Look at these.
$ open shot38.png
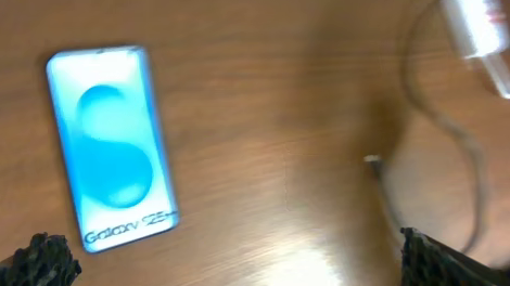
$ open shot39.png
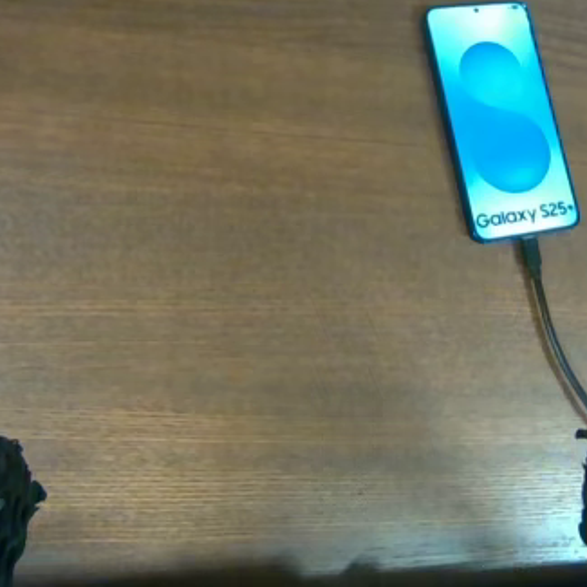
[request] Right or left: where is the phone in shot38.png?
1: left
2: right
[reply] 1
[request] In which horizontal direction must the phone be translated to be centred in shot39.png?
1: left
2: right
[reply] 1
